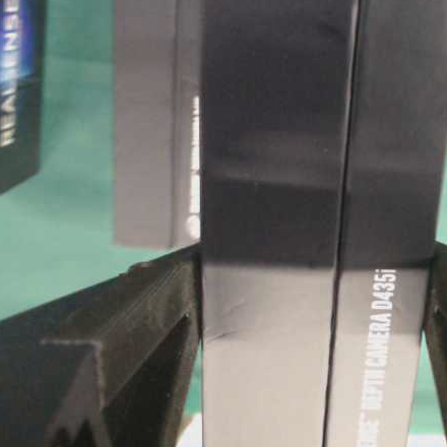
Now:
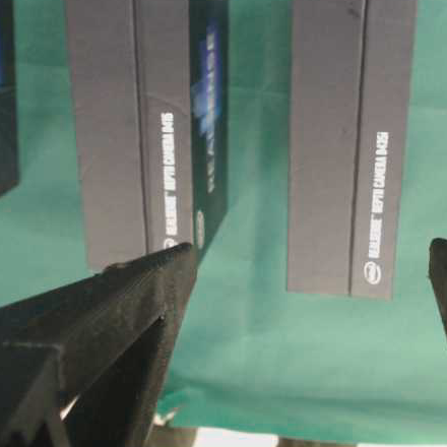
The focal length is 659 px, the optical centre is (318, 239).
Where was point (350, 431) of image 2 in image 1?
hidden
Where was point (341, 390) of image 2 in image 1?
hidden
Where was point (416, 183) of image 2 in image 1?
hidden
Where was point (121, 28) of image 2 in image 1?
[162, 17]
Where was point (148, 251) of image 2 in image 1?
[173, 228]
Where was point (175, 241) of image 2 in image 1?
[199, 218]
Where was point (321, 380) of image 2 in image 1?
hidden
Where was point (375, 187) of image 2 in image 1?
hidden
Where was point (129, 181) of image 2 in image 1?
[159, 160]
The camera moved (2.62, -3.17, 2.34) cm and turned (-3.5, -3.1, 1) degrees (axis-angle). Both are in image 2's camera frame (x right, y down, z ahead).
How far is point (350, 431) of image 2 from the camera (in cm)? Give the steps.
In image 1: hidden, so can't triangulate
Depth by eye ≈ 46.5 cm
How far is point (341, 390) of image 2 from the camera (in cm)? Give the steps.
In image 1: hidden, so can't triangulate
Depth by eye ≈ 45.5 cm
